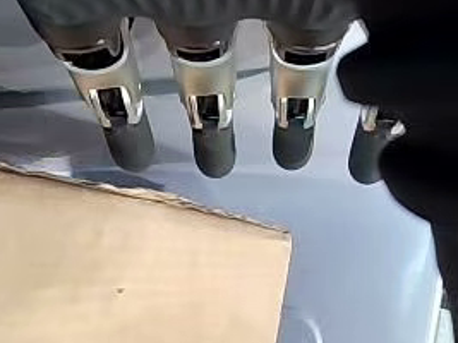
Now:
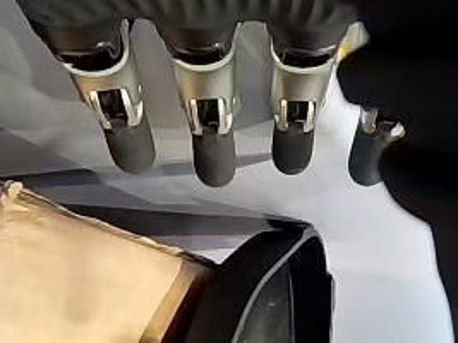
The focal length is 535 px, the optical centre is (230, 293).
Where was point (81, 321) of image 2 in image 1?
[38, 287]
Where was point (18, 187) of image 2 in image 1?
out of view
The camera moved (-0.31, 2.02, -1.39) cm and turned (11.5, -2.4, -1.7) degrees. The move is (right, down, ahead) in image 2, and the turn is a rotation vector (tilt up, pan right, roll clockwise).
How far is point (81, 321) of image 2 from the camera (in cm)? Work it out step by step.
Match in image 1: (38, 287)
Lens distortion: small
Corrected for the turn = (38, 287) rotated by (-11.5, 2.4, 1.7) degrees = (59, 389)
Shift in y = 389 - 321 = 68 px
Pixels from centre = 389 - 293 = 96 px
Depth = (focal length * move down - pixels from centre * move ahead) / shift = (535 * 2.02 - 96 * (-1.39)) / 68 = (1080.7 - (-133.44)) / 68 = 1214.14 / 68 = 17.9 cm
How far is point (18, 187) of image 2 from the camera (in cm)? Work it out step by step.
Match in image 1: out of view, so can't triangulate
Depth ~ 15.0 cm
